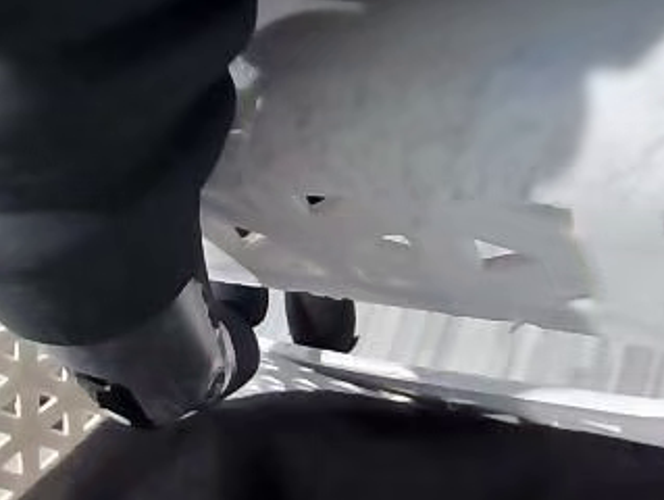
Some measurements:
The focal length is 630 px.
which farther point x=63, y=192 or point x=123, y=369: point x=123, y=369
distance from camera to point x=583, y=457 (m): 0.13
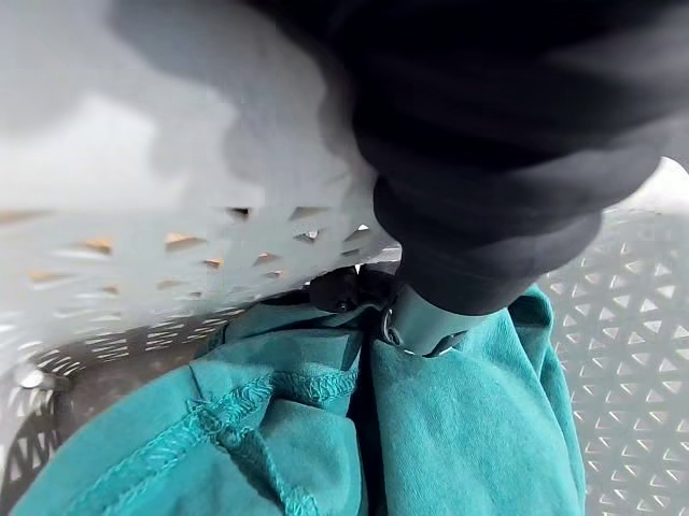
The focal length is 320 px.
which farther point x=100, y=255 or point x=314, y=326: point x=314, y=326
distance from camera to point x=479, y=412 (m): 0.10
